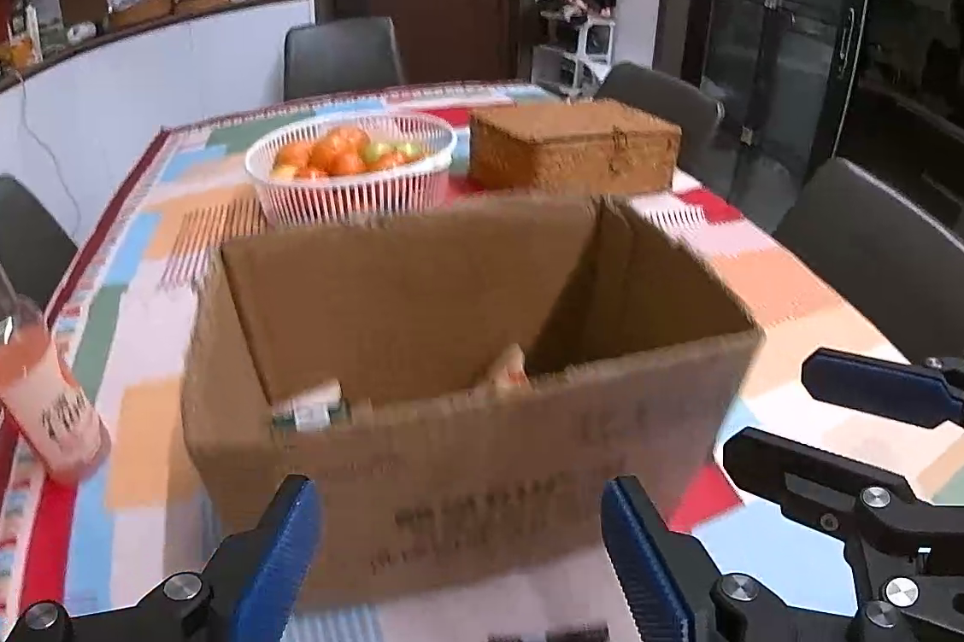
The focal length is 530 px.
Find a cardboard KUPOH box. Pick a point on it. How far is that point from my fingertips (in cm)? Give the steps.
Where the fingertips would meet: pixel (460, 487), depth ≈ 13.1 cm
Cardboard KUPOH box: pixel (445, 480), depth ≈ 19.1 cm
Ahead = object depth - fingertip depth = 19.1 - 13.1 = 6.0 cm
Right of the fingertips ≈ -0.5 cm
Down from the fingertips ≈ 1.3 cm
Straight-line distance = sqrt(ahead^2 + right^2 + down^2) = sqrt(6.0^2 + (-0.5)^2 + 1.3^2) = 6.2 cm
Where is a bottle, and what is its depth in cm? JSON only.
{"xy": [13, 349], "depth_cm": 23.9}
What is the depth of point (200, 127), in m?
0.960
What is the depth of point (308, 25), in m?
1.431
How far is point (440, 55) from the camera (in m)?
2.213
